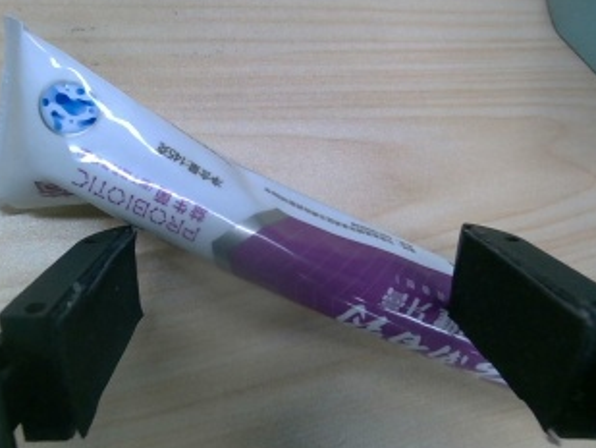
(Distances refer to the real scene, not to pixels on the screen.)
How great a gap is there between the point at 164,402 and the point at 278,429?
3.4 centimetres

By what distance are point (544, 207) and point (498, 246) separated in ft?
0.320

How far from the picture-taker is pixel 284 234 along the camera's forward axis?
9.7 centimetres

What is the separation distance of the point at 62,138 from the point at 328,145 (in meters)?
0.081

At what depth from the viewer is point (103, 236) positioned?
86 millimetres

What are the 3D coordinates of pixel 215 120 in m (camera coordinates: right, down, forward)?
(-0.026, -0.032, 0.127)

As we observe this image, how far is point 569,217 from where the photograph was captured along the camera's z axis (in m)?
0.168

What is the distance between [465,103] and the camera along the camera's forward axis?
0.158 metres

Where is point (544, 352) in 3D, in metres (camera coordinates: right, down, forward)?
(0.040, 0.021, 0.072)

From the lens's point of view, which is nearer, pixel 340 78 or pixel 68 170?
pixel 68 170

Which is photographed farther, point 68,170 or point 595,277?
point 595,277

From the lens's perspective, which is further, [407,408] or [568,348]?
[407,408]

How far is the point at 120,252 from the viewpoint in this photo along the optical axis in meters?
0.083

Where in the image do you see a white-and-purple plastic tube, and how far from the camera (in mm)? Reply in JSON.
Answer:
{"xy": [232, 230], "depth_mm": 93}

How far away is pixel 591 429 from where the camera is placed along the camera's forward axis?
7.1 centimetres

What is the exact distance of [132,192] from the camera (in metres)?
0.088

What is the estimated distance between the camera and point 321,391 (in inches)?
5.06

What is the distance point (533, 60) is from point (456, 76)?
37 mm
